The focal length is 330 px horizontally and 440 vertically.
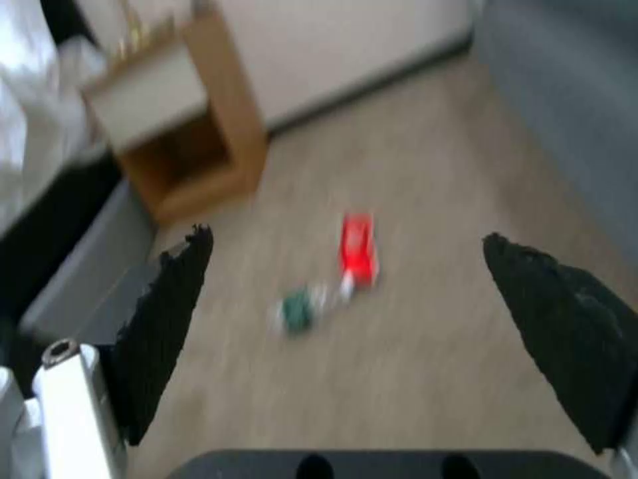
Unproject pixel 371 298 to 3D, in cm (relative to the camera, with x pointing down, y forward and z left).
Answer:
(8.8, 66.2, -10.8)

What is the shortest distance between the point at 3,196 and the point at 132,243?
354 mm

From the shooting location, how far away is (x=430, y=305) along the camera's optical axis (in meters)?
0.598

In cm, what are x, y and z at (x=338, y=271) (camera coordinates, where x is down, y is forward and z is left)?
(5.2, 74.7, -4.5)

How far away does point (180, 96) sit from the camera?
978 millimetres

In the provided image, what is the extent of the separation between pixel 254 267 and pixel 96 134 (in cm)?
70.6

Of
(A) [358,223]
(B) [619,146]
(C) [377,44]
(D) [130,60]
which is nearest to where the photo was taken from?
(B) [619,146]

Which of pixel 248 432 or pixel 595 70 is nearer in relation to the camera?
pixel 595 70

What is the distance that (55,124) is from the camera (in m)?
0.873

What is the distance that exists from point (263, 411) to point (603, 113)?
0.646m

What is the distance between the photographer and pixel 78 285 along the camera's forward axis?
34.66 inches

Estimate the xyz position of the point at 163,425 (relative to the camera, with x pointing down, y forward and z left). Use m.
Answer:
(0.285, 0.662, 0.320)

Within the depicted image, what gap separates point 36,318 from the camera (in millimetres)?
780

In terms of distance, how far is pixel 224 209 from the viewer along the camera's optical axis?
115.3cm

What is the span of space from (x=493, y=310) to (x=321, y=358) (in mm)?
312

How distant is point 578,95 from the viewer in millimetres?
513

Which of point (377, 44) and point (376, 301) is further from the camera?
point (377, 44)

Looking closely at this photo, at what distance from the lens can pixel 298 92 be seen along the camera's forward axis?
1.285m

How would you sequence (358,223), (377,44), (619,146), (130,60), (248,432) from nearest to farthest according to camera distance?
(619,146)
(248,432)
(358,223)
(130,60)
(377,44)

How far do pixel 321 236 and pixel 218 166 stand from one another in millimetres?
580

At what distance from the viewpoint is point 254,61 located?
124.1cm

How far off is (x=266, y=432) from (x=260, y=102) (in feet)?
3.341
